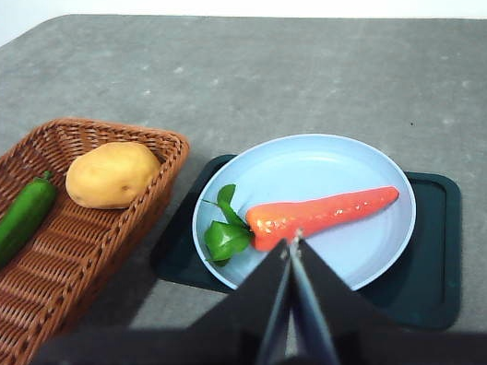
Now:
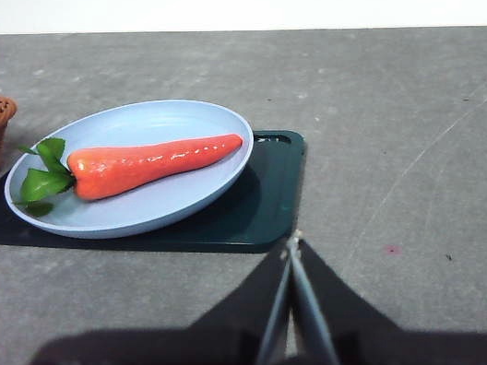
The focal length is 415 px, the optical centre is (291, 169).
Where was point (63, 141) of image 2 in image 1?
[233, 186]
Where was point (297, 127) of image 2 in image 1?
[447, 167]
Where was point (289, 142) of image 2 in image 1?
[443, 191]
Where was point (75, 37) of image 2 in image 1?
[202, 22]
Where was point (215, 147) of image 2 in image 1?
[374, 202]
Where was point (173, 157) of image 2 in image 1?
[337, 213]
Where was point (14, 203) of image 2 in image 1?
[206, 256]
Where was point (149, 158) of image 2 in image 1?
[317, 216]
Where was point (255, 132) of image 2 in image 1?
[405, 172]
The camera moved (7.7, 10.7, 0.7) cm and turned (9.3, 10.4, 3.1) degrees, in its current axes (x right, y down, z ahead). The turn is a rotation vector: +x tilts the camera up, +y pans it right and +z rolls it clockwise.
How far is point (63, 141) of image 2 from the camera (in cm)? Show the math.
Same point in image 1: (233, 186)
Lens distortion: small
Corrected for the turn = (233, 186) rotated by (-9.3, -10.4, -3.1) degrees = (154, 262)
Disparity in y = 262 − 141 = 121 px
Pixels from centre = 262 − 169 = 93 px
Depth = (focal length × move down − pixels from centre × move ahead) / disparity = (415 × 10.7 − 93 × 0.7) / 121 = (4440.5 − 65.1) / 121 = 4375.4 / 121 = 36.2 cm
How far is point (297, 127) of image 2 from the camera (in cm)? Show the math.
Same point in image 1: (447, 167)
Lens distortion: small
Corrected for the turn = (447, 167) rotated by (-9.3, -10.4, -3.1) degrees = (368, 227)
Disparity in y = 227 − 127 = 100 px
Pixels from centre = 227 − 169 = 58 px
Depth = (focal length × move down − pixels from centre × move ahead) / disparity = (415 × 10.7 − 58 × 0.7) / 100 = (4440.5 − 40.6) / 100 = 4399.9 / 100 = 44.0 cm
